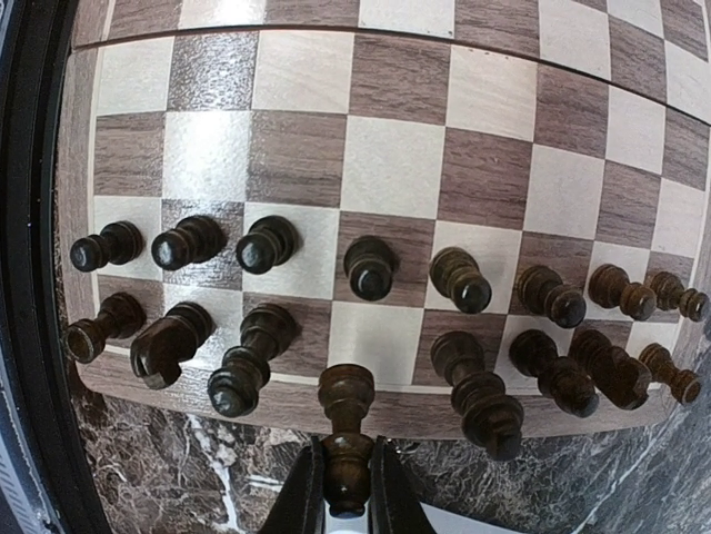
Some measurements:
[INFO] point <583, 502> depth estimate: 17.8 centimetres
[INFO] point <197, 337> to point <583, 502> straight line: 24.5 centimetres
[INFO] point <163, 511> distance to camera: 18.7 centimetres
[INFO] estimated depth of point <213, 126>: 11.2 centimetres
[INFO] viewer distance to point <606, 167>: 11.0 centimetres
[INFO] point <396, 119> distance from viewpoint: 11.0 centimetres
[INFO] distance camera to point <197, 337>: 11.6 centimetres
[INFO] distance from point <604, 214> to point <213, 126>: 13.8 centimetres
